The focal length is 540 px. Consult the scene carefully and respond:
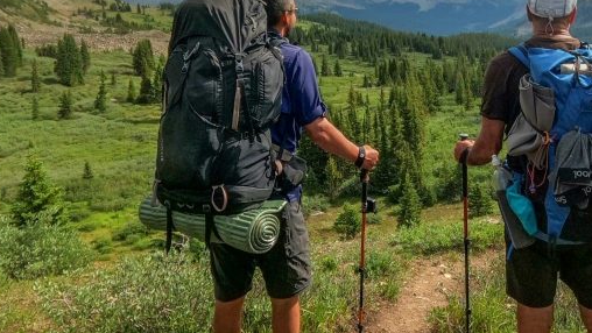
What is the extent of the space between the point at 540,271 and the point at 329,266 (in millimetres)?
5920

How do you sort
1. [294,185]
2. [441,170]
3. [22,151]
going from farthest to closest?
[22,151] > [441,170] > [294,185]

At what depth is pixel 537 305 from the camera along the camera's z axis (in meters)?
3.53

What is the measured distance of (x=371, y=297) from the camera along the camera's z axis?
7646 mm

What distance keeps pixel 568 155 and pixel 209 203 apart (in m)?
2.45

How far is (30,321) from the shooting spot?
7024mm

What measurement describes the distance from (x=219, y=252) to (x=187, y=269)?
2.12 metres

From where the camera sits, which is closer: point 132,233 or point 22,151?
point 132,233

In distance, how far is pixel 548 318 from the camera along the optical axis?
3.56 meters

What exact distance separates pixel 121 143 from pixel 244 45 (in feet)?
245

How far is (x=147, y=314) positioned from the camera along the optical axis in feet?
18.9

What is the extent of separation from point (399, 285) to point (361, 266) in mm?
2737

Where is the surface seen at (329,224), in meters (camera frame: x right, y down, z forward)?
(3.17, 4.99, 48.29)

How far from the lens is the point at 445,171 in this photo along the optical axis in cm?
5974

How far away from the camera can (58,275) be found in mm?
10758

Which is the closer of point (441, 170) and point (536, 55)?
point (536, 55)

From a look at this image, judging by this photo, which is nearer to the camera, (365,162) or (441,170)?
(365,162)

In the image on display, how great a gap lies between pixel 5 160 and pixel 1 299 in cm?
6603

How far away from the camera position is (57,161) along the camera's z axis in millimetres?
68263

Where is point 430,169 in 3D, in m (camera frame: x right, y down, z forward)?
(16.03, 0.35, 62.68)

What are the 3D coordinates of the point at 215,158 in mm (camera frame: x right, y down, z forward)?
(-537, -62, 3985)

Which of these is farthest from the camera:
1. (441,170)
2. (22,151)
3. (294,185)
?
(22,151)

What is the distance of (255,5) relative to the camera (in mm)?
4318
